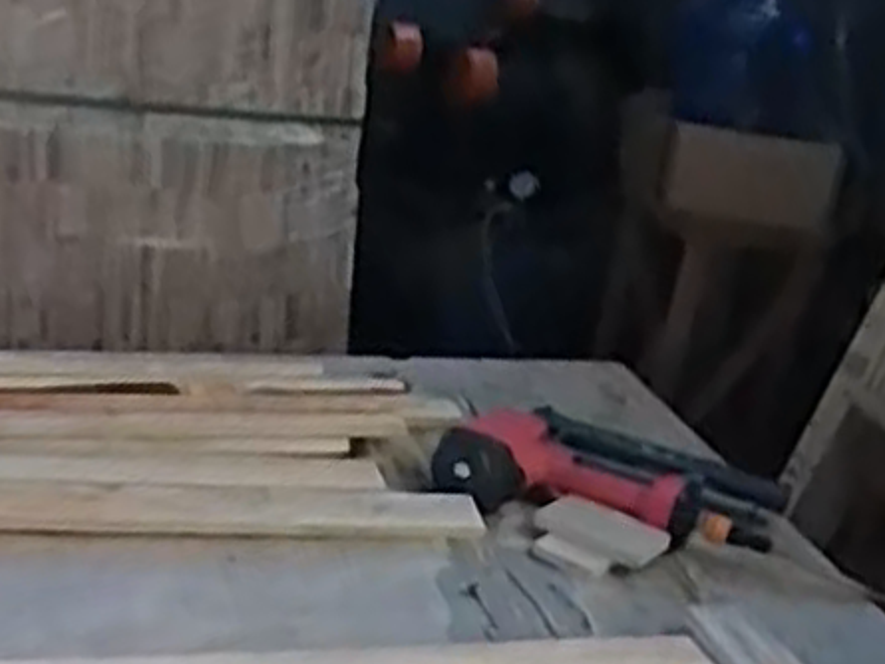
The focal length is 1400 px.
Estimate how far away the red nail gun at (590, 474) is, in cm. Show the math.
Edge pixels: (436, 446), (782, 511)
Physical span: about 36.7 cm
Span in the image = sqrt((782 - 436)^2 + (511 - 446)^2) = 352 px
Distance from the camera = focal length * physical span / span in the image = 1400 * 36.7 / 352 = 146.0 cm
